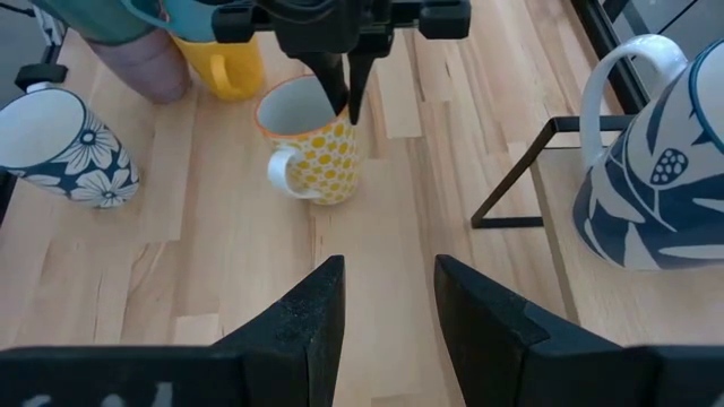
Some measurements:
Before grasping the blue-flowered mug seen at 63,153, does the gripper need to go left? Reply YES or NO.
YES
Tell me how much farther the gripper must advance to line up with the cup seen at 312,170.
8.6 inches
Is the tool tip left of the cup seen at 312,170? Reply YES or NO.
NO
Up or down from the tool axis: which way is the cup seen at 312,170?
down
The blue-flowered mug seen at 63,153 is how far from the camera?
12.1 inches
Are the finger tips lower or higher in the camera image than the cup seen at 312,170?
lower
